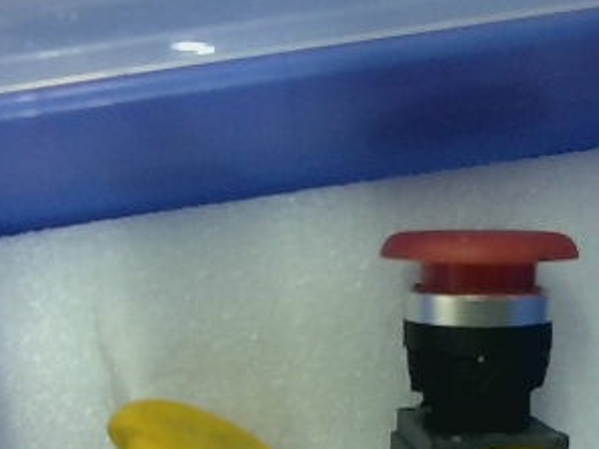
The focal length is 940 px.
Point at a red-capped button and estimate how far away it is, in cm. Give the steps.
Position in the image: (464, 261)
Endpoints: (479, 231), (479, 292)
Apparent size = 292 - 231 = 61 px
Actual size ≈ 1.1 cm
Distance from the camera = focal length * actual size / apparent size = 940 * 1.1 / 61 = 17.0 cm
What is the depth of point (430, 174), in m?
0.207
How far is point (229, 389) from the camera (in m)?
0.203
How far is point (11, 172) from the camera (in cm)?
17.6
